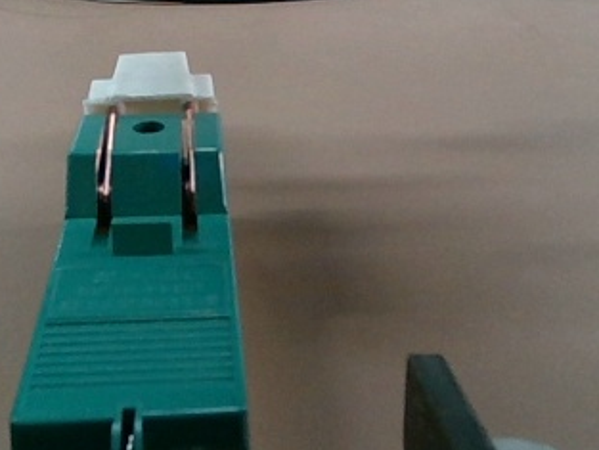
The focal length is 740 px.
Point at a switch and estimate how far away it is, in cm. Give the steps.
Pixel: (136, 318)
Edges: (42, 300), (236, 287)
Apparent size = sqrt((236 - 42)^2 + (300 - 287)^2) = 194 px
Physical size: about 4.3 cm
Depth = focal length * physical size / apparent size = 740 * 4.3 / 194 = 16.4 cm
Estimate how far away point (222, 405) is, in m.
0.134
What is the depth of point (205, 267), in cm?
17.3
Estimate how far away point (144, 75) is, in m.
0.231
